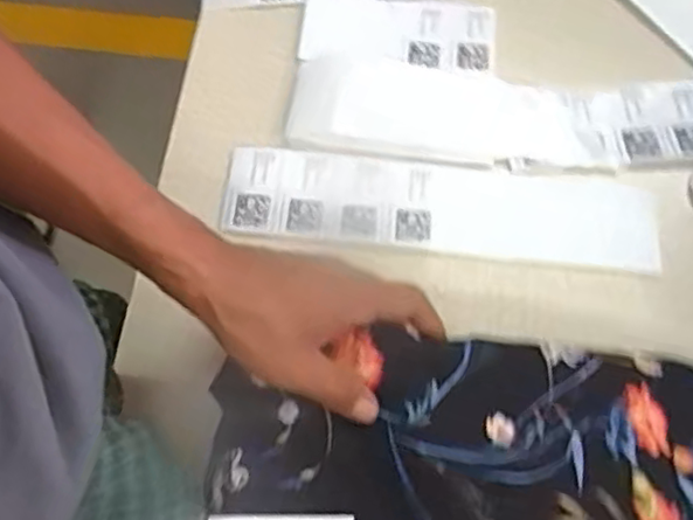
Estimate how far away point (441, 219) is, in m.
0.52
